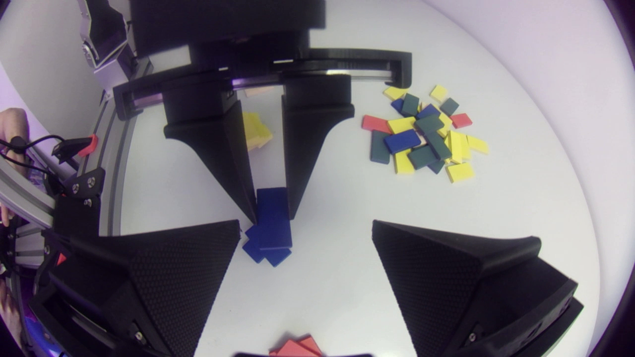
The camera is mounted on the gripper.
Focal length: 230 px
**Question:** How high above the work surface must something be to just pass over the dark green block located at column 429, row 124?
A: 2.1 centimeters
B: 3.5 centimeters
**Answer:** A

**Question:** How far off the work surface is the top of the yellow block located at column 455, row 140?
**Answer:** 1.6 centimeters

